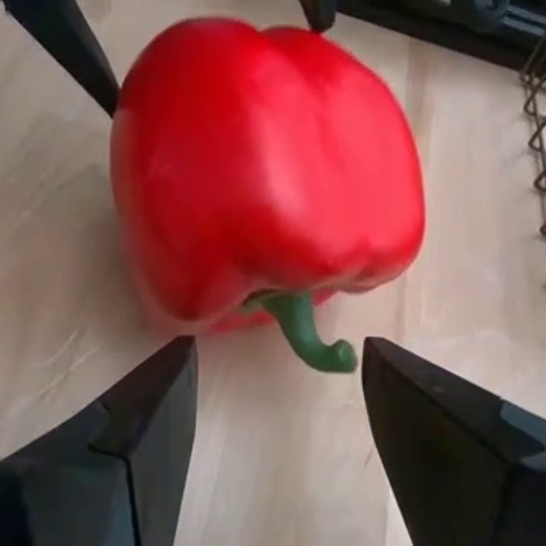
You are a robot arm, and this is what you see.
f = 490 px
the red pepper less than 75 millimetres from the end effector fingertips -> Yes
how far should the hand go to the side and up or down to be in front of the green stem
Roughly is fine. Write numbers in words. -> Right: twelve millimetres, then down: three millimetres
